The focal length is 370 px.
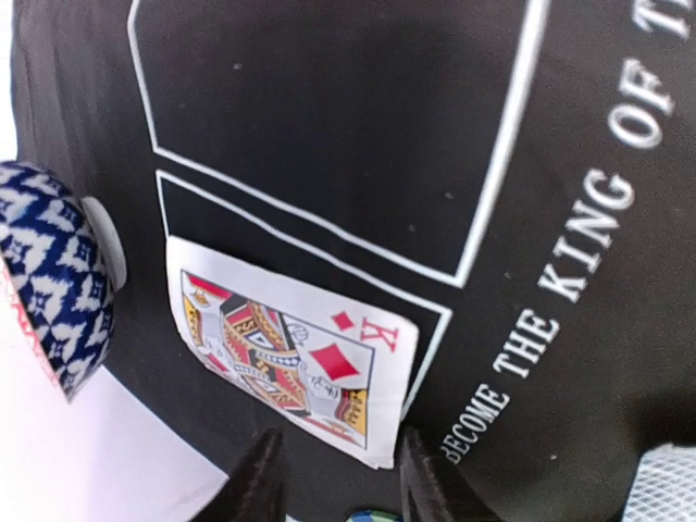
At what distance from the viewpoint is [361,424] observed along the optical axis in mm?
95

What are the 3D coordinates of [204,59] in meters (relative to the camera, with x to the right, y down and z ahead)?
(-0.033, -0.046, 0.075)

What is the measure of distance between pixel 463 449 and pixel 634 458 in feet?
0.14

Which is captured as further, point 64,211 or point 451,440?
point 64,211

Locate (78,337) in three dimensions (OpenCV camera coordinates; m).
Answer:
(-0.095, 0.029, 0.107)

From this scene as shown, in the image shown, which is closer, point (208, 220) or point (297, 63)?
point (297, 63)

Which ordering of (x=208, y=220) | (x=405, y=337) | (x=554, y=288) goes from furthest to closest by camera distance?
(x=208, y=220) → (x=405, y=337) → (x=554, y=288)

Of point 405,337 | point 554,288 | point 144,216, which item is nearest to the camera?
point 554,288

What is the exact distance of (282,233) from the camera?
0.08 meters

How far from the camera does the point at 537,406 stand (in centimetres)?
6.6

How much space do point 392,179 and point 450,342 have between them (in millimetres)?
34

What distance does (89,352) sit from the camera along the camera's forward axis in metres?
0.12

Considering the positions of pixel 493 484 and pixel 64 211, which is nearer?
pixel 493 484

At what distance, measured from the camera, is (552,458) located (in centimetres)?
6.8

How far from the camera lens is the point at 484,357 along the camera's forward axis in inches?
2.69

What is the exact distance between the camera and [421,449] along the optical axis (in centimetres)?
7.8

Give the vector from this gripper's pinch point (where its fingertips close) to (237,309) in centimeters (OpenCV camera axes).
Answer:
(-3.1, -3.7, 0.8)

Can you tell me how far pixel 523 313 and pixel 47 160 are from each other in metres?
0.25

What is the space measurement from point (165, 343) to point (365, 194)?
0.13 metres

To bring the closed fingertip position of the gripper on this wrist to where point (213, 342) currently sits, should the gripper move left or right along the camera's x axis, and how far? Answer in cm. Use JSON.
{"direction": "left", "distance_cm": 4.4}

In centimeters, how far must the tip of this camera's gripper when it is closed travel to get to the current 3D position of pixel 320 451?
3.0

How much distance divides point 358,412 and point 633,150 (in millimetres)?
86

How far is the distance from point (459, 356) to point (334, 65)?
0.201ft

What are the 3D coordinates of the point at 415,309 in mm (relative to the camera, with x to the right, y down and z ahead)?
(14, 11, 73)

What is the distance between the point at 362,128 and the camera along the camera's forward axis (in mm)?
63

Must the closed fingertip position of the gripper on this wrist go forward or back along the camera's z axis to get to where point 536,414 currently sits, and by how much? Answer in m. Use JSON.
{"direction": "back", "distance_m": 0.027}

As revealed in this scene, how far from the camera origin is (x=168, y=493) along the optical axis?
0.20 meters
